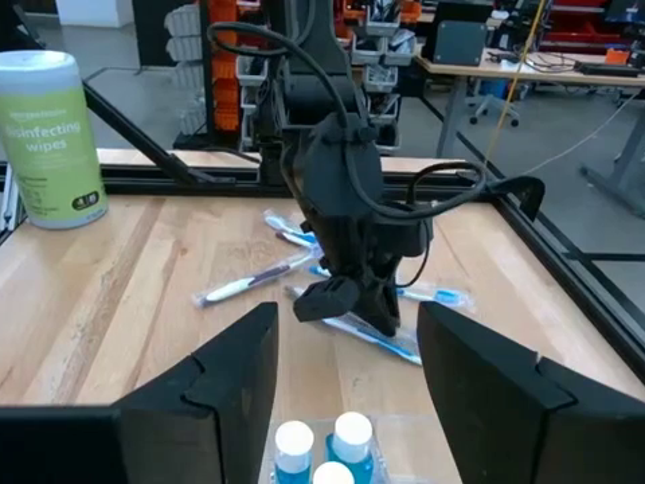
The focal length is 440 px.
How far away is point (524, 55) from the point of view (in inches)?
83.29

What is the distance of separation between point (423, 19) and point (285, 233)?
2.048 m

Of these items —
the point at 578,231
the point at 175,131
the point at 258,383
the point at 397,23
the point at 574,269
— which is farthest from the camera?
the point at 175,131

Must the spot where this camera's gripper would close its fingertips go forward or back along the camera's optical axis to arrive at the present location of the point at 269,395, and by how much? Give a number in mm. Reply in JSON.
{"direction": "back", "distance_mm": 18}

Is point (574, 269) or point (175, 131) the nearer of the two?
point (574, 269)

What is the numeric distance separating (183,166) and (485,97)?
351.2 centimetres

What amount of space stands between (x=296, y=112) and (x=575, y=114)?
178.45 inches

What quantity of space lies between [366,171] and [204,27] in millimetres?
2399

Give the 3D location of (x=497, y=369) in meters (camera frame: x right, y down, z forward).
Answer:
(0.028, 0.020, 0.070)

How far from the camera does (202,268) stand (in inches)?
20.81

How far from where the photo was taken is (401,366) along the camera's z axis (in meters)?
0.428

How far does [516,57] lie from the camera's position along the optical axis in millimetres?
2322

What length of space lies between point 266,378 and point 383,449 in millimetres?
308

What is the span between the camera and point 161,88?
3700 mm

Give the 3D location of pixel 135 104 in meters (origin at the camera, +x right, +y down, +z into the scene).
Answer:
(-1.464, -1.074, 3.306)

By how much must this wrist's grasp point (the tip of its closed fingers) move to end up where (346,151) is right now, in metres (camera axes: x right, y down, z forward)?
(0.011, -0.085, 0.209)

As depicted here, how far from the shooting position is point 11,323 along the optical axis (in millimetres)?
428

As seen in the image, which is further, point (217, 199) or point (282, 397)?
point (217, 199)

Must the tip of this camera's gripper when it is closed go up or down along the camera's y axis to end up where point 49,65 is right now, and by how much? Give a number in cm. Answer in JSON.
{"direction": "up", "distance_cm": 22.4}

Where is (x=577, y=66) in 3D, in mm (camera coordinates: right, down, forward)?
(1308, -902, 2259)

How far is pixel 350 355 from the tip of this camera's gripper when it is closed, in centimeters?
33.9

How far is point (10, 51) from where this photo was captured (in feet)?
1.666

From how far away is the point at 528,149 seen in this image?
3.311 m

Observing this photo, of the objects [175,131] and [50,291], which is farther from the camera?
[175,131]

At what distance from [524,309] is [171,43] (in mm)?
2510

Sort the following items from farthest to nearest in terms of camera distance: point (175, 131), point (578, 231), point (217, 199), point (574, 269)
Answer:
point (175, 131)
point (578, 231)
point (217, 199)
point (574, 269)

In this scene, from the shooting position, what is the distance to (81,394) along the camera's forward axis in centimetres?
36.9
